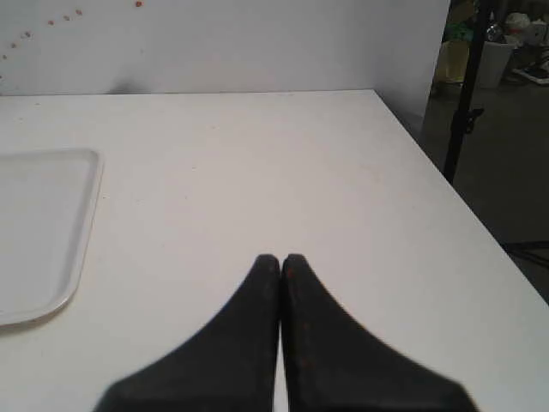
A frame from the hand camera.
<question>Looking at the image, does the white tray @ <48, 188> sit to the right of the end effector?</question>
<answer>nope</answer>
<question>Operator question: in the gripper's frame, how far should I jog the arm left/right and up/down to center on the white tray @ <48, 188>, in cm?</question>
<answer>You'd move 24.3 centimeters left and 8.8 centimeters down.</answer>
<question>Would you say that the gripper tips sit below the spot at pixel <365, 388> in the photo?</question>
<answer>Nope.</answer>
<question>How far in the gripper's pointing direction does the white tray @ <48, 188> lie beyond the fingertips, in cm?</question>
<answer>About 33.7 centimeters, forward only.</answer>
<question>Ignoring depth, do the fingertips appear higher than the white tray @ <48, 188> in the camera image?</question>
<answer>Nope.</answer>
